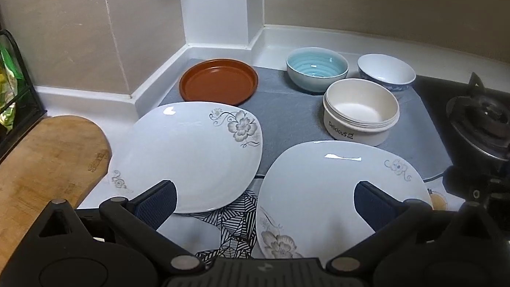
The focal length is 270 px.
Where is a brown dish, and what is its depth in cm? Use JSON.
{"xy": [218, 82], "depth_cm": 53.3}
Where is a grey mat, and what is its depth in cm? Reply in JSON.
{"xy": [294, 118], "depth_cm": 45.5}
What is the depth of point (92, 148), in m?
0.377
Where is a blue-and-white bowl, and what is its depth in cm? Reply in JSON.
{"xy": [386, 72], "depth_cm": 52.0}
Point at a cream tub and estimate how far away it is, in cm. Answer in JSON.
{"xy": [362, 111], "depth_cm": 46.1}
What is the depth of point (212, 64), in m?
0.560
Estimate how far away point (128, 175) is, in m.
0.337
